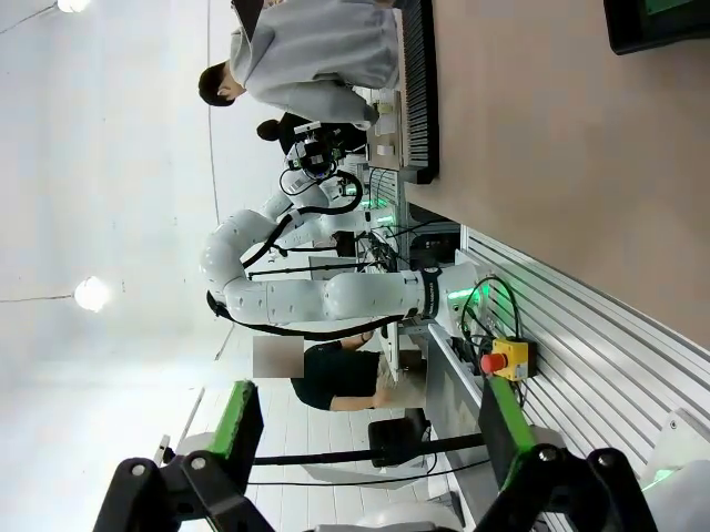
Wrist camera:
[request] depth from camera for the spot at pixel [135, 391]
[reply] 154.2 in
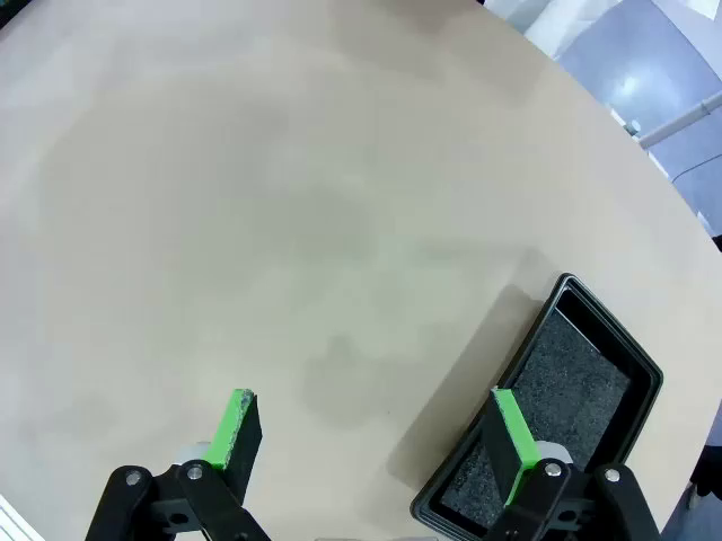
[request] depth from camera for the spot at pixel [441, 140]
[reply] 11.1 in
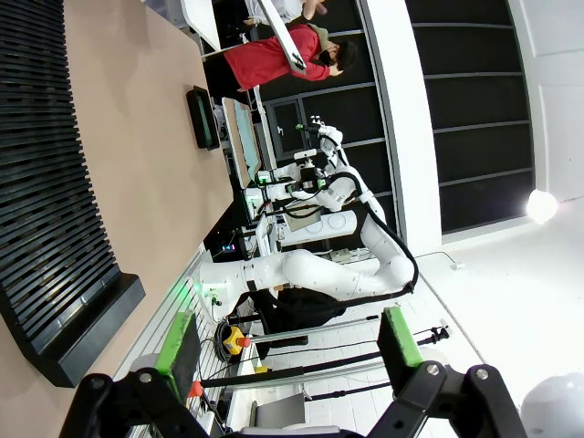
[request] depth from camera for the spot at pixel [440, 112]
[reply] 177.9 in
